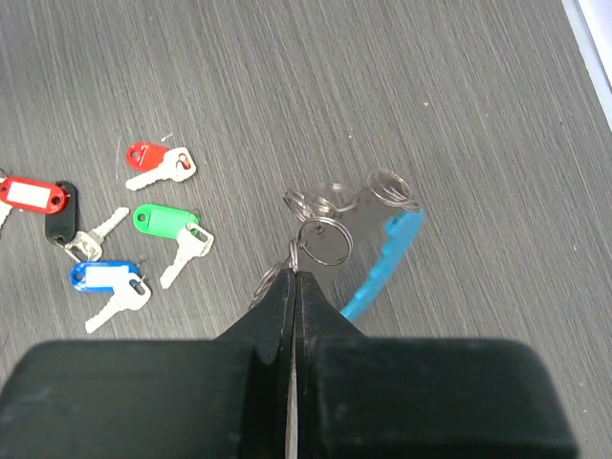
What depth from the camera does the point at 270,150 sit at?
29.7cm

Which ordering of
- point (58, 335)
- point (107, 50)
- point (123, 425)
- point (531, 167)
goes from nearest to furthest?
1. point (123, 425)
2. point (58, 335)
3. point (107, 50)
4. point (531, 167)

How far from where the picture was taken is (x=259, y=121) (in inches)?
11.75

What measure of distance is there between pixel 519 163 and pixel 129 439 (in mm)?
356

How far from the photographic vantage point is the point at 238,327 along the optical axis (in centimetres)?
9.0

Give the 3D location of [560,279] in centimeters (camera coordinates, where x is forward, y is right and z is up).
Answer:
(30.7, 21.5, -3.8)

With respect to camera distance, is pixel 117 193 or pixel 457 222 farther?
pixel 457 222

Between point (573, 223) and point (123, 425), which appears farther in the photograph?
point (573, 223)

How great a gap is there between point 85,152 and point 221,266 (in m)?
0.136

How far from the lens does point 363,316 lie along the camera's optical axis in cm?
28.9

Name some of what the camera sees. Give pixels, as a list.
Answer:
- keyring (382, 261)

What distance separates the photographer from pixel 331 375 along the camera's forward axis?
0.033m

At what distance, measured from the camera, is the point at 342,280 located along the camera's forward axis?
0.291m

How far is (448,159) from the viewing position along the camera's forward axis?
309 mm

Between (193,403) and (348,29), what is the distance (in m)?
0.342

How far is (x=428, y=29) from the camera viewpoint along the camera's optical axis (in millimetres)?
321

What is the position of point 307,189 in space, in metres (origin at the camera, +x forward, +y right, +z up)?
(0.296, 0.005, 0.035)

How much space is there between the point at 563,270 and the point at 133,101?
374 mm
